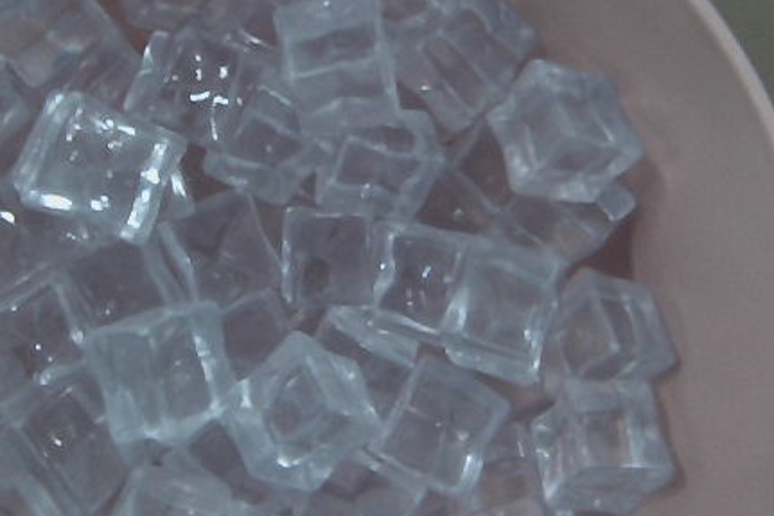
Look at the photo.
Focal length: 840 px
**Check whether the ice at (97,168) measures more than 5 cm from side to side.**
no

